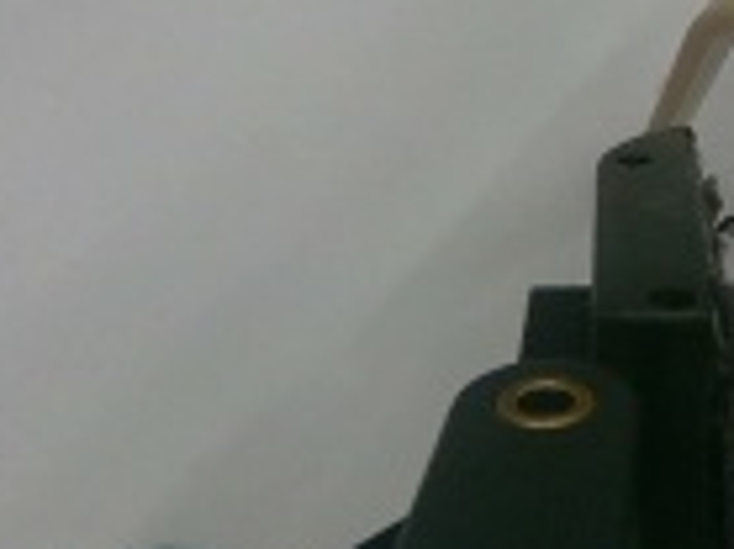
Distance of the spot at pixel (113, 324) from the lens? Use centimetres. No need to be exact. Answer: 24 cm
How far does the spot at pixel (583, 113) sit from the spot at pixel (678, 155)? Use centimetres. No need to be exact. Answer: 15 cm
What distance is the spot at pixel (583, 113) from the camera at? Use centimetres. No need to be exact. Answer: 26 cm
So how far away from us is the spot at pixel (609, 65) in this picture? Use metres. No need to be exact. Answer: 0.26 m
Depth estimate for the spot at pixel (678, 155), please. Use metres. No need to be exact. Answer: 0.11 m
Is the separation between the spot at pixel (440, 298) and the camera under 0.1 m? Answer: No
